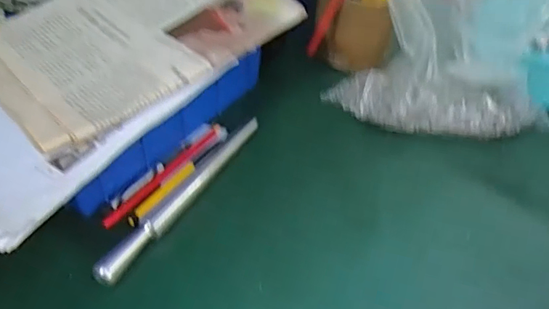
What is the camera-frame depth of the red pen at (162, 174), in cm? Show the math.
Edge pixels: (103, 227), (220, 126)
Actual size parallel to the image plane ≈ 15.4 cm
Size in the image = √((220 - 103)² + (227 - 126)²) = 155 px
Focal length ≈ 480 px
Distance = focal length × actual size / size in the image = 480 × 15.4 / 155 = 47.7 cm
